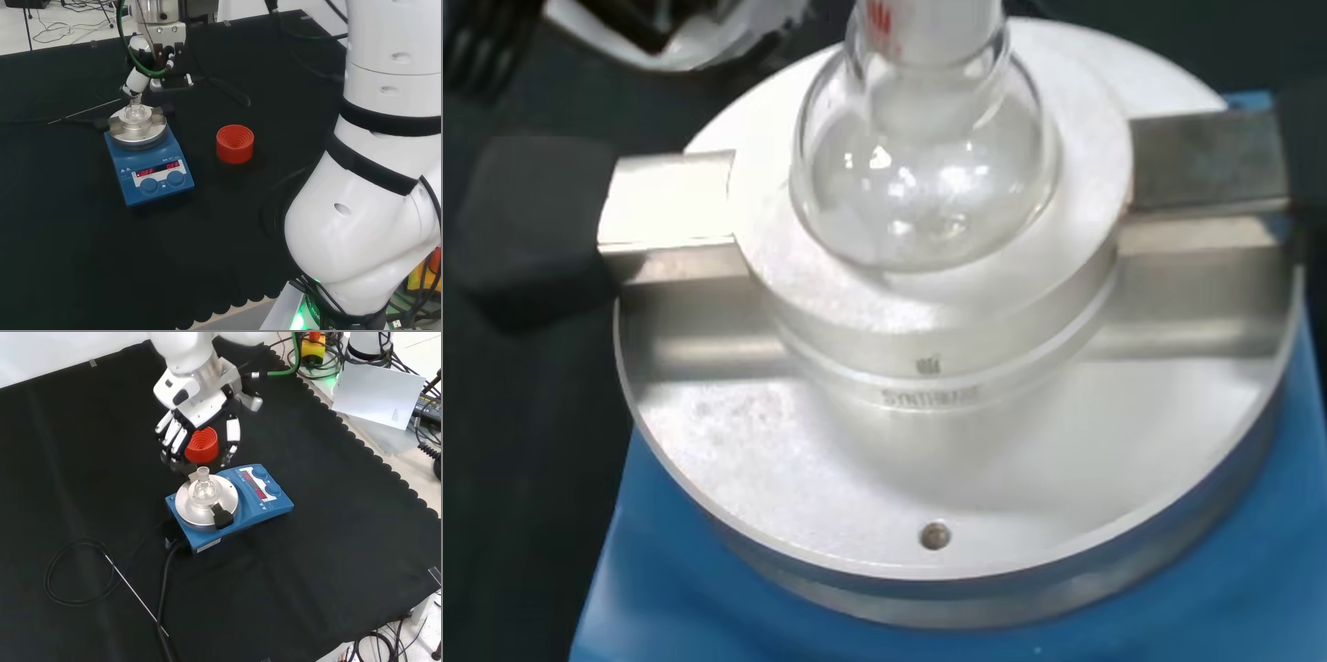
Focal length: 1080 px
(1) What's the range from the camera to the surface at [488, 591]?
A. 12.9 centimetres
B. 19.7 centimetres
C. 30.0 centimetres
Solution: C
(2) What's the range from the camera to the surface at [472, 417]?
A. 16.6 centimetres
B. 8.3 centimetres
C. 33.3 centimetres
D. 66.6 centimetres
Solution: C
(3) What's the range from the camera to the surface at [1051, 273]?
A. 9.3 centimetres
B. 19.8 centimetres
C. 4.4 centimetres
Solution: B
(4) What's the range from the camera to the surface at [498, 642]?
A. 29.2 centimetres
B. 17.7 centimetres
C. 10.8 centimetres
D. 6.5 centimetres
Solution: A
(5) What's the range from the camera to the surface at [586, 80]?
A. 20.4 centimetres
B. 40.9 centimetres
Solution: B
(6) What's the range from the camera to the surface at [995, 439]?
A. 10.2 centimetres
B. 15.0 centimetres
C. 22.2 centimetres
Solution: C
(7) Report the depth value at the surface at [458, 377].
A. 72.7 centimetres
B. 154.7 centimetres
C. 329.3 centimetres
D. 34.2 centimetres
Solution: D
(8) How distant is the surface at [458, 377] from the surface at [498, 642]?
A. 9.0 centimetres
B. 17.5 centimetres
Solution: A
